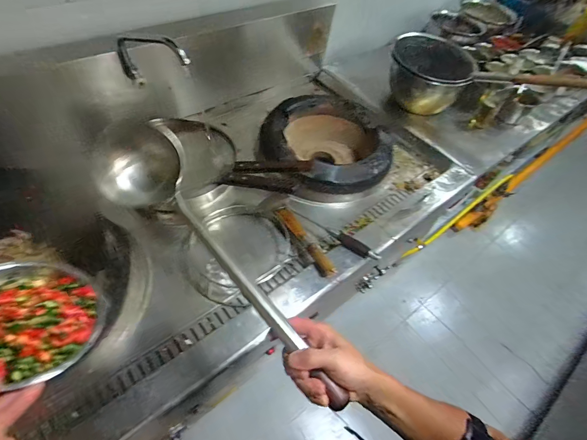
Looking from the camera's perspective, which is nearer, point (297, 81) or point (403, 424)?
point (403, 424)

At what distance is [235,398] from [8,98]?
3.901ft

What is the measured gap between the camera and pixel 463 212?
4.914 feet

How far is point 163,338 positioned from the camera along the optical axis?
0.678 meters

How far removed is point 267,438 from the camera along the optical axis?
1122 mm

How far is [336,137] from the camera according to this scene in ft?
3.541

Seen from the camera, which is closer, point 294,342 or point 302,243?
point 294,342

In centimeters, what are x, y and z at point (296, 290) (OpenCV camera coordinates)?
(0.6, 15.3, 71.0)

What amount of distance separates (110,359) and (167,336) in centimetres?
10.5

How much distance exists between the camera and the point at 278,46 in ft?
3.946

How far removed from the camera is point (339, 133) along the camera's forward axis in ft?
3.497

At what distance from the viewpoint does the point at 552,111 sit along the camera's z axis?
3.670 feet

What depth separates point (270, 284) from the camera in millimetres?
760

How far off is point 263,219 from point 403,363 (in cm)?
95.7

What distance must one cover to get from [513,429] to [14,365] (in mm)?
1543

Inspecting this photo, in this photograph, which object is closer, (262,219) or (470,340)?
(262,219)

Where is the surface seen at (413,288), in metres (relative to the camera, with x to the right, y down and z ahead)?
(0.529, 0.301, 1.413)

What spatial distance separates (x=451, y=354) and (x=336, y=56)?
1.541 m

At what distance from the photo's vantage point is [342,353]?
37.2cm

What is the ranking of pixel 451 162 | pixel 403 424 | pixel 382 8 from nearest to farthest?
pixel 403 424 < pixel 451 162 < pixel 382 8

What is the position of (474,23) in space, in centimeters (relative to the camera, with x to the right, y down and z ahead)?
(69.5, -75.5, 121.3)

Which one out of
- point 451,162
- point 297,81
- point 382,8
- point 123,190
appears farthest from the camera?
point 382,8

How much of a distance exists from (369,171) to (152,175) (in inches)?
24.42
